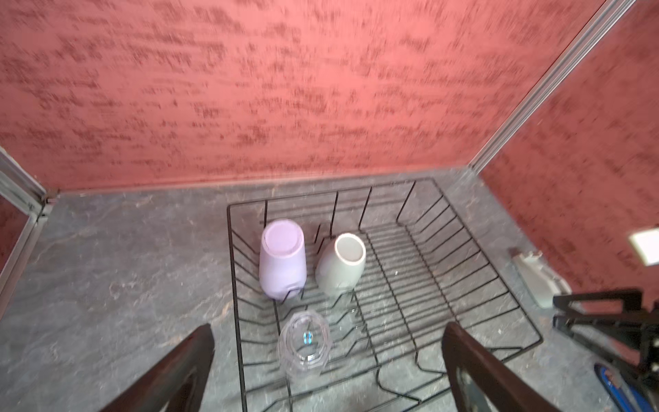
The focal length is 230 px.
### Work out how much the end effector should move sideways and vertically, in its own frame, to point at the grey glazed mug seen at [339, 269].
The in-plane displacement from the gripper axis to the grey glazed mug seen at [339, 269] amounts to 2.0cm to the right and 16.5cm down.

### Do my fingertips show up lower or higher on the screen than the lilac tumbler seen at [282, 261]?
In the photo, the fingertips appear lower than the lilac tumbler seen at [282, 261].

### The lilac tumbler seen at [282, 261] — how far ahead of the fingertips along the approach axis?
Looking down the gripper's axis, the fingertips are behind the lilac tumbler seen at [282, 261] by 19.3cm.

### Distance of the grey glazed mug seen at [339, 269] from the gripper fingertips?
The grey glazed mug seen at [339, 269] sits 27.8cm from the gripper's fingertips.

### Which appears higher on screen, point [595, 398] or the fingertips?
The fingertips are higher in the picture.

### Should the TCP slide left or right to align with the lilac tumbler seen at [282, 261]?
In the photo, the lilac tumbler seen at [282, 261] is found to the left of the gripper.

